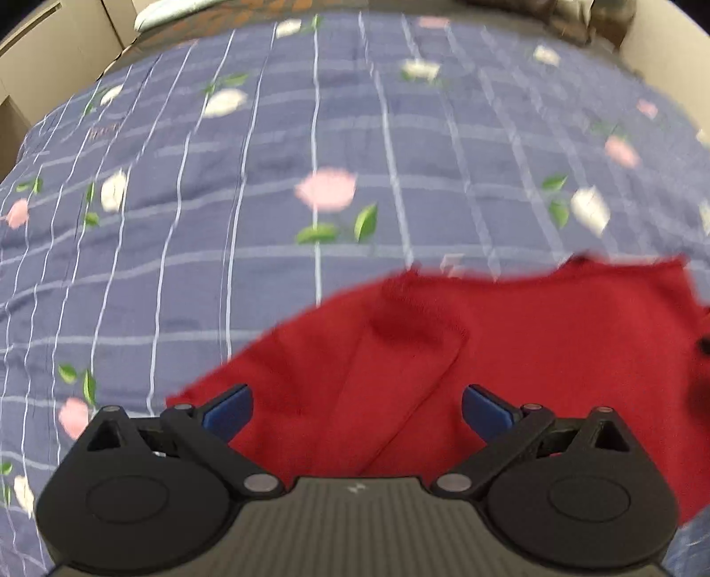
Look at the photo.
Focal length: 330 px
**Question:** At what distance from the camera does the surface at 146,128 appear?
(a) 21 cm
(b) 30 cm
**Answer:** (b)

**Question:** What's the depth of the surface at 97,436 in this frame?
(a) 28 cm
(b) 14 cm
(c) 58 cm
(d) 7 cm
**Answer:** (d)

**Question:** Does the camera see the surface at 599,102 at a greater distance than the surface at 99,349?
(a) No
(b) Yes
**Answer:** (b)

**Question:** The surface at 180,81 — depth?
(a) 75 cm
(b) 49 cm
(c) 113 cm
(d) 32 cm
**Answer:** (d)

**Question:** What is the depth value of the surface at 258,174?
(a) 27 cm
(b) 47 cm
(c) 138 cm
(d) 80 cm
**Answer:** (a)

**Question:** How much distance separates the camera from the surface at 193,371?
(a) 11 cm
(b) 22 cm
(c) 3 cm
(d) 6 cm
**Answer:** (b)

